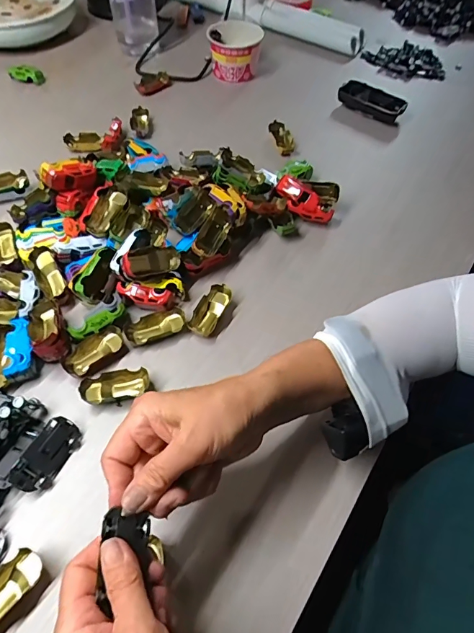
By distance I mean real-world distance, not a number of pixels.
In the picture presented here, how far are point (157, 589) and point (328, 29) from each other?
2.642ft

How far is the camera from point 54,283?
0.47m

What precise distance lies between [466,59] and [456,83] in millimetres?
34

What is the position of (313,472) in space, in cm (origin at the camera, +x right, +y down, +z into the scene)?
(6.6, 13.5, 35.4)

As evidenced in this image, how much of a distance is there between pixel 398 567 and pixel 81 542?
0.25 m

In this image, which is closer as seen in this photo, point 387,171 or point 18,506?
point 18,506

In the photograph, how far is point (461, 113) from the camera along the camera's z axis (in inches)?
23.77

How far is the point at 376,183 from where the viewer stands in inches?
27.56

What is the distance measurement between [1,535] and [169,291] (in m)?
0.26

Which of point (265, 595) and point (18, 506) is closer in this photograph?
point (265, 595)

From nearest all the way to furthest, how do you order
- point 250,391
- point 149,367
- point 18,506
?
point 250,391
point 18,506
point 149,367

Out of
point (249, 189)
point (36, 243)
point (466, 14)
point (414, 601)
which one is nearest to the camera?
point (414, 601)

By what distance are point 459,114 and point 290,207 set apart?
314 millimetres

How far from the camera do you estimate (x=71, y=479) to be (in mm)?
368

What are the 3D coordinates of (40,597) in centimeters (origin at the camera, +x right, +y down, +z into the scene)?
(-15.2, 21.8, 31.8)

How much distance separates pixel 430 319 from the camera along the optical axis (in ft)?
1.15

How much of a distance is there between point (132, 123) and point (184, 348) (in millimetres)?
431

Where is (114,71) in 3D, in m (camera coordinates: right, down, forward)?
(-0.226, -0.452, 0.757)

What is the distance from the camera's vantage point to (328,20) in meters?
0.69

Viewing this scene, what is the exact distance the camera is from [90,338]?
434 mm

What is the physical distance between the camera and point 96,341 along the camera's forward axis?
17.17 inches

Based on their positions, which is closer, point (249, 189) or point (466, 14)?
point (249, 189)

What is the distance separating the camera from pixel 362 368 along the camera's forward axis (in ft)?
1.07
